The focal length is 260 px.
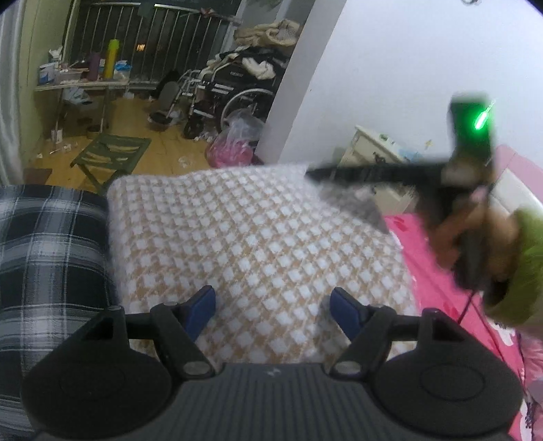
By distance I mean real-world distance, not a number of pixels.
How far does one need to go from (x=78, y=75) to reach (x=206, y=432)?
203.4 centimetres

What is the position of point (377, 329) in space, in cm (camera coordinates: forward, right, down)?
(7.9, 3.7, 3.7)

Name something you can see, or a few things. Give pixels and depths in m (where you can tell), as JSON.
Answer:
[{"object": "green folding stool", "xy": [112, 156]}, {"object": "tan-and-white checked cloth", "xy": [257, 239]}, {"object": "white nightstand", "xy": [370, 153], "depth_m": 1.493}, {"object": "pink bedsheet", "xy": [442, 290]}, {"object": "pink bag", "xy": [233, 149], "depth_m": 1.772}, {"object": "cluttered table", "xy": [82, 82]}]

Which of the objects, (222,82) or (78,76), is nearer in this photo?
(78,76)

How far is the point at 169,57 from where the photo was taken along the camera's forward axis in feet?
7.70

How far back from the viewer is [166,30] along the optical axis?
210.8 cm

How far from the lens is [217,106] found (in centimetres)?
183.5

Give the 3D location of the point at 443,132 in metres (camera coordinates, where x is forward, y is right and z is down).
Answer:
(1.514, 1.258, -0.669)

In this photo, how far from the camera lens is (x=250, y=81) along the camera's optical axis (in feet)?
5.69

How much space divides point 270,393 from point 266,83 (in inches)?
78.48

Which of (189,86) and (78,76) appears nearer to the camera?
(78,76)

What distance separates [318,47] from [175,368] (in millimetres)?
1765

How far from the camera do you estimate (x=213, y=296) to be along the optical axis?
134 mm

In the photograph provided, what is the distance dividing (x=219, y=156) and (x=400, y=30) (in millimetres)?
1580

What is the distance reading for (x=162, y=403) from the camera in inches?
1.72

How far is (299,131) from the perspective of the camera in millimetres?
1653

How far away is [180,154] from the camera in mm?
1726

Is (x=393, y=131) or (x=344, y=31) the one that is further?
(x=393, y=131)
